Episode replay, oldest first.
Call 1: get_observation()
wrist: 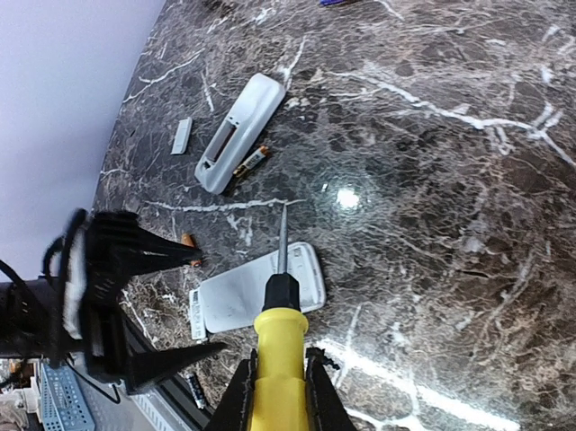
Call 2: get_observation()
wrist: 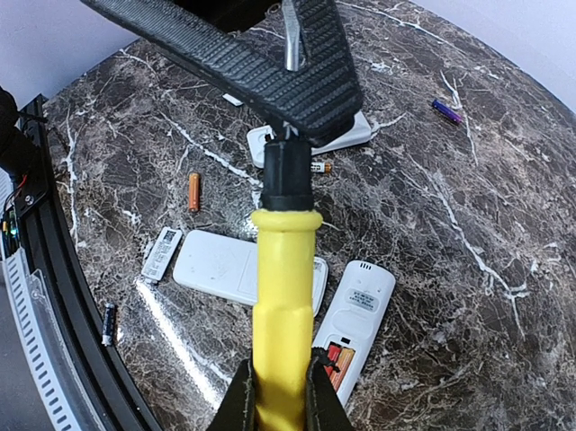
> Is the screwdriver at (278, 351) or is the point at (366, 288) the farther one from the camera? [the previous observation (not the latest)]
point at (366, 288)
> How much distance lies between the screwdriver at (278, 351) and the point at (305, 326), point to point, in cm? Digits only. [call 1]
1.7
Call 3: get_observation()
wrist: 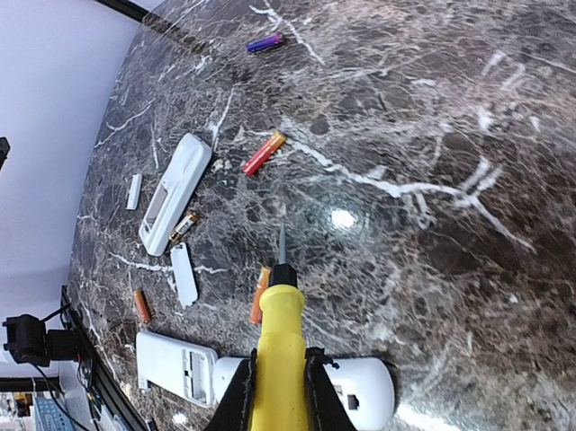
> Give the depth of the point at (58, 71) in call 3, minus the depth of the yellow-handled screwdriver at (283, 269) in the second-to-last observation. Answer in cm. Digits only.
45.1
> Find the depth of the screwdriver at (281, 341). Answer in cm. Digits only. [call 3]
9.9
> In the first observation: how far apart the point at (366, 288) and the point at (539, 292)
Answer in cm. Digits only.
12.2
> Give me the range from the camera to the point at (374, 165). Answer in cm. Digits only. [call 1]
22.3
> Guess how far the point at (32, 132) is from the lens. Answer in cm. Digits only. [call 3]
51.5
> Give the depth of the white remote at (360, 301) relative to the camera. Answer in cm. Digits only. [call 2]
23.2
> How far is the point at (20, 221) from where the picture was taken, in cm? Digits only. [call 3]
52.5
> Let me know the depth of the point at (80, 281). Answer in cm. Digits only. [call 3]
52.5
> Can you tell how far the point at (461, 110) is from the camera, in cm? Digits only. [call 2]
33.8
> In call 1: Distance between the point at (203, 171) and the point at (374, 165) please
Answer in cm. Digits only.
17.7
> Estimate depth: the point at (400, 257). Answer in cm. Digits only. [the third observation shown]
16.5
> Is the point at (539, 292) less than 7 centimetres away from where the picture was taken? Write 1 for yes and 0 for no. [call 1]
0
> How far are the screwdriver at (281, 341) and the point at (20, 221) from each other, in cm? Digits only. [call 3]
72.5
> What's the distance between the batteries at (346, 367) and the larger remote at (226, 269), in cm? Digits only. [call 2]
12.8
